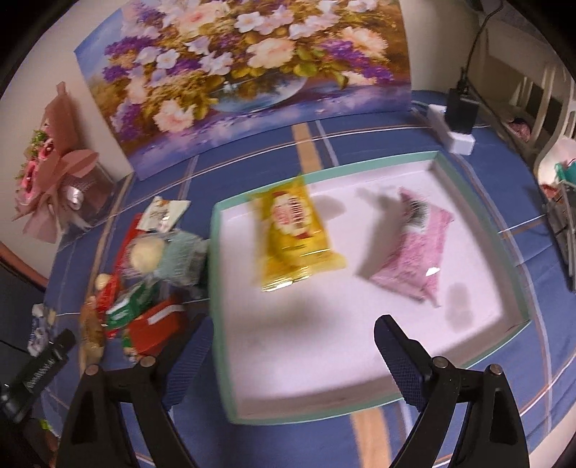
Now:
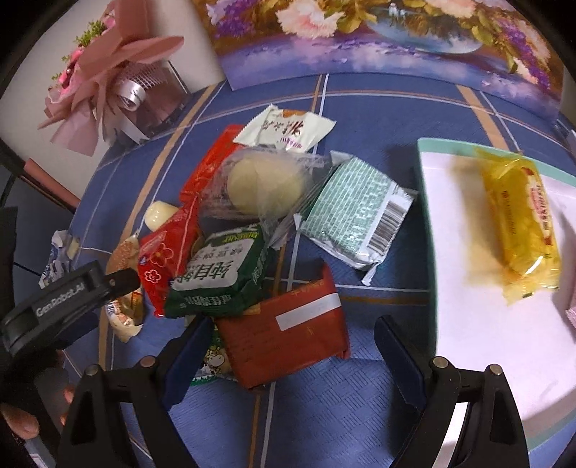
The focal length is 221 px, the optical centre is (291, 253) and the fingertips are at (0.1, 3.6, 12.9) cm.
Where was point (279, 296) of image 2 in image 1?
[146, 312]
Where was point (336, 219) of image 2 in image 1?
[169, 268]
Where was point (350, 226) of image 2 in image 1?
[174, 270]
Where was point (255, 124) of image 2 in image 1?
[147, 214]
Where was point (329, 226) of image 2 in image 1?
[166, 272]
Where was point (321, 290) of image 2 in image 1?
[164, 305]
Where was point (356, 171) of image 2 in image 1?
[179, 239]
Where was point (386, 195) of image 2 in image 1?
[192, 248]
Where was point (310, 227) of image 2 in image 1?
[159, 274]
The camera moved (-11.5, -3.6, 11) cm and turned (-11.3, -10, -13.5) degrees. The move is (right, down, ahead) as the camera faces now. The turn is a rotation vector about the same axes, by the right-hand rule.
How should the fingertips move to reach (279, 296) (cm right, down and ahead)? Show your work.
Same point in image 1: (146, 312)
Lens distortion: too large to triangulate
Depth ≈ 11.3 cm
Right of the camera = (x - centre x) * depth / focal length = (279 - 291) * 11.3 / 221 = -0.6 cm
Down from the camera = (y - centre y) * depth / focal length = (296 - 253) * 11.3 / 221 = 2.2 cm
Offset = (right, down, depth) - fingertips = (-0.6, 2.2, 11.3) - (0.1, 3.6, 12.9) = (-0.7, -1.4, -1.6) cm
Between the fingers? maybe
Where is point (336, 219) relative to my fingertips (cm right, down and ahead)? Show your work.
Same point in image 1: (169, 268)
Lens distortion: too large to triangulate
Depth ≈ 12.1 cm
Right of the camera = (x - centre x) * depth / focal length = (336 - 291) * 12.1 / 221 = 2.5 cm
Down from the camera = (y - centre y) * depth / focal length = (219 - 253) * 12.1 / 221 = -1.9 cm
Offset = (right, down, depth) - fingertips = (2.5, -1.9, 12.1) - (0.1, 3.6, 12.9) = (2.4, -5.5, -0.8) cm
Between the fingers? no
